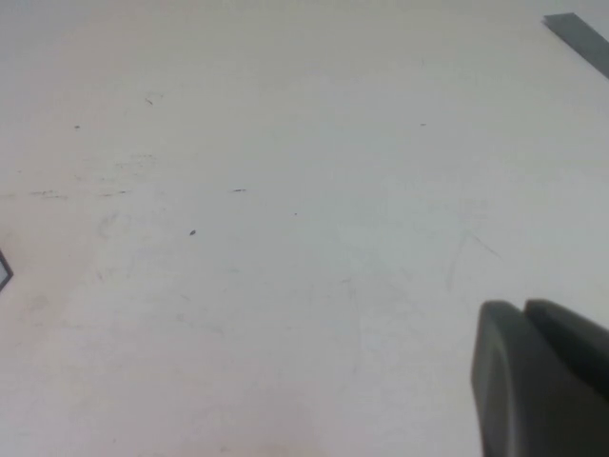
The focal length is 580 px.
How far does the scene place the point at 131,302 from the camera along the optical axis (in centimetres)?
33.0

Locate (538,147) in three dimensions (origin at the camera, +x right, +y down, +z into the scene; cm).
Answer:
(16.2, -6.5, 40.1)

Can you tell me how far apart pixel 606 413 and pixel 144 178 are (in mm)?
379

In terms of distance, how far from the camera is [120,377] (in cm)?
29.3

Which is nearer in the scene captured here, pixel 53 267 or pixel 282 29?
pixel 53 267

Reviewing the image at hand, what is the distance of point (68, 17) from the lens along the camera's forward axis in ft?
2.12

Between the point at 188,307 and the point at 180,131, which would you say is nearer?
the point at 188,307

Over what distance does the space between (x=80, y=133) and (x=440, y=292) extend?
1.049 ft

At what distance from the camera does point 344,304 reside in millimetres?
314

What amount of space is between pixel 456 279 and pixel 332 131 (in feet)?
0.56

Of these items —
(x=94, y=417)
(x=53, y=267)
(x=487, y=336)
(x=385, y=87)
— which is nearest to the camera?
(x=487, y=336)

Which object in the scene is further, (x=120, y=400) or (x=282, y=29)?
(x=282, y=29)

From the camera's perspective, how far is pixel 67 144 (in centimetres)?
46.0

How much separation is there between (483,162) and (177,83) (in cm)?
27.8

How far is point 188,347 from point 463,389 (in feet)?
0.46

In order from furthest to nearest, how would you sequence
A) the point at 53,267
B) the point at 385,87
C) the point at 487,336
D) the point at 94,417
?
1. the point at 385,87
2. the point at 53,267
3. the point at 94,417
4. the point at 487,336

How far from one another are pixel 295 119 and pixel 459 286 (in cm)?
20.7

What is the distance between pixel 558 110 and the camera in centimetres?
43.2

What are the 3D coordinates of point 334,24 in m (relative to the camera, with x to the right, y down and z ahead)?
(0.032, -0.215, 0.577)

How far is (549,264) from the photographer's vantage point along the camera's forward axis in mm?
323

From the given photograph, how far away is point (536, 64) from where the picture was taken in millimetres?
484

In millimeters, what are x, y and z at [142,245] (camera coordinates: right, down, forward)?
(-101, 3, 364)

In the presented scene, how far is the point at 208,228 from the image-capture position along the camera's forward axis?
14.60 inches
